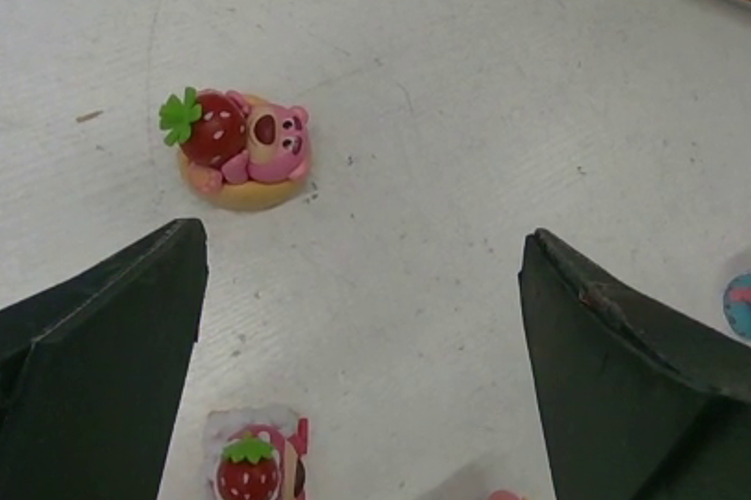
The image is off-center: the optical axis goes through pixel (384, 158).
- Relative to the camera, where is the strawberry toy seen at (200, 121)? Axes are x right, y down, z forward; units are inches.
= (-3.0, -0.6, 11.9)
